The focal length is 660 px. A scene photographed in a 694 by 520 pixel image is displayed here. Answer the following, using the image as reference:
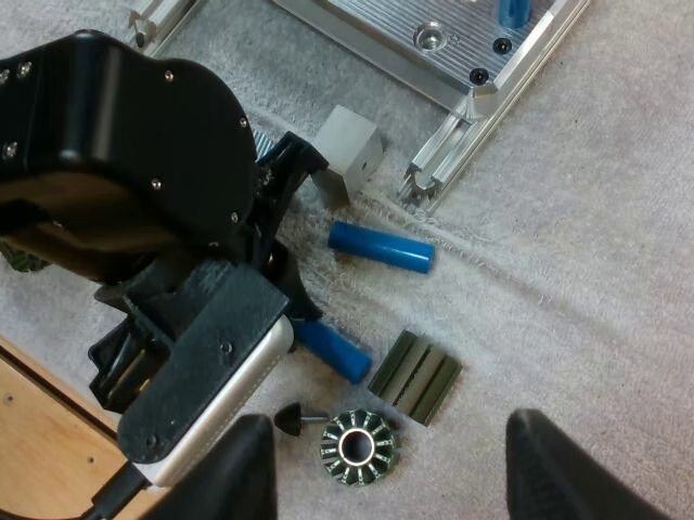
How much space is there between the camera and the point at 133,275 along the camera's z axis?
268 mm

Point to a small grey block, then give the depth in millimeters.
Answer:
(349, 152), 389 millimeters

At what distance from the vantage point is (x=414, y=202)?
16.20 inches

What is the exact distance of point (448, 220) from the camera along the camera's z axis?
16.22 inches

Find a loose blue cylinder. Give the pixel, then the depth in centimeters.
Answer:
(380, 247), 39.9 centimeters

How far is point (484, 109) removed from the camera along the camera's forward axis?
0.39m

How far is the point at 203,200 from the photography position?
22.4 cm

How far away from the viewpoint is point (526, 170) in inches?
16.21

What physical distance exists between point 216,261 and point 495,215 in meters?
0.21

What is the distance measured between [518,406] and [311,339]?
12.5 cm

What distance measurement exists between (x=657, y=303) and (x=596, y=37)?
0.17 m

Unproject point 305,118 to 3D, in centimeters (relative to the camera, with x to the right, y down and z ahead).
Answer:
(-3.4, -10.2, 44.2)

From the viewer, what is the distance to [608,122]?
41.1 centimetres

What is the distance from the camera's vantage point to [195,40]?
46.8 centimetres

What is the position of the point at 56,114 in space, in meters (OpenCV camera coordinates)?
(-0.081, -0.042, 0.180)

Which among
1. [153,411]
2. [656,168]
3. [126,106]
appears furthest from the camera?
[656,168]

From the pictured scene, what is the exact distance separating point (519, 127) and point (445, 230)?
0.08 metres

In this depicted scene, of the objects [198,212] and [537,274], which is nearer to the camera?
[198,212]
